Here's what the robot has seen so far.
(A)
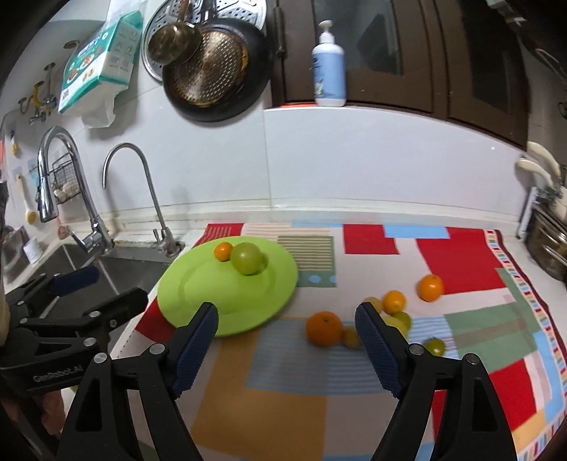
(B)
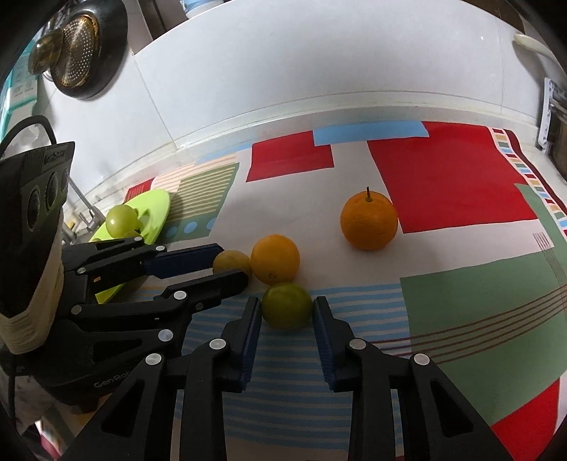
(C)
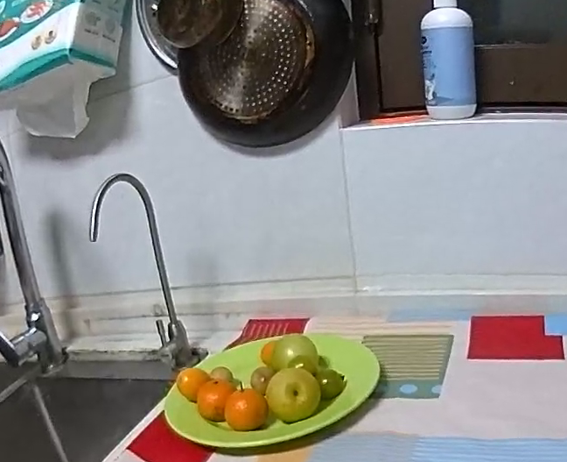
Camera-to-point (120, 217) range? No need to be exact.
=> 80 centimetres
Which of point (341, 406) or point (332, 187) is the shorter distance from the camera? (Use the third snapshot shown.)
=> point (341, 406)
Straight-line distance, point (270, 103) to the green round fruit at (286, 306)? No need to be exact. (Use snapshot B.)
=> 28 centimetres
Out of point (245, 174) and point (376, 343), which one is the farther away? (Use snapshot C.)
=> point (245, 174)
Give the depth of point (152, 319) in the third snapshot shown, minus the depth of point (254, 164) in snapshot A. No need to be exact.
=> 38 centimetres
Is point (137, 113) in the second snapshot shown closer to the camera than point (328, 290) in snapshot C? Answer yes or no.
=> yes
